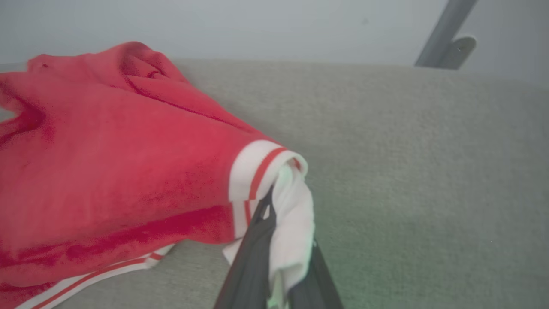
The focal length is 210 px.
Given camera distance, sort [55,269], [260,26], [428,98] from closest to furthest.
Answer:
[55,269]
[428,98]
[260,26]

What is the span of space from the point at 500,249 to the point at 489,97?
0.479ft

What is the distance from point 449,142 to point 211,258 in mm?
216

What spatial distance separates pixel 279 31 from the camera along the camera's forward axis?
34.5 centimetres

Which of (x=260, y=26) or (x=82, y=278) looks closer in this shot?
(x=82, y=278)

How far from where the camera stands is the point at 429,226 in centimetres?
14.9

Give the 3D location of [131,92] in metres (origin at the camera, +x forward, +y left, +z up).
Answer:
(0.173, 0.117, 0.050)

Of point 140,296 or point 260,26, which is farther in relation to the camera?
point 260,26

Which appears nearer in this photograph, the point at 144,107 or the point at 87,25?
the point at 144,107

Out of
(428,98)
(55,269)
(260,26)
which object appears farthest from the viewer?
(260,26)

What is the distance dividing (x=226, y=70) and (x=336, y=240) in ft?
0.702

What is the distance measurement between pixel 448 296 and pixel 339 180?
0.332ft

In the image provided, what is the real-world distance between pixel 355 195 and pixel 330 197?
0.77 inches

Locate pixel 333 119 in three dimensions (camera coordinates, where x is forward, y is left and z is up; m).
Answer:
(0.198, -0.057, 0.032)

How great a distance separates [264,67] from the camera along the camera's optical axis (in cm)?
24.7

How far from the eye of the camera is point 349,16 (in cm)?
30.7

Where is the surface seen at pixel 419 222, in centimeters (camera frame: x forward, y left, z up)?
(15.1, -10.6, -5.0)

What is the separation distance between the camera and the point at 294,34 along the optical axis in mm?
347

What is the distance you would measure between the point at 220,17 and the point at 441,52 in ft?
1.335

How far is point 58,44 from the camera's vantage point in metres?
0.430

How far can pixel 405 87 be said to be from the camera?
21.0 centimetres

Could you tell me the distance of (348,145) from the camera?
0.602ft

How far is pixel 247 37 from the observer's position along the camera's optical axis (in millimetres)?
363
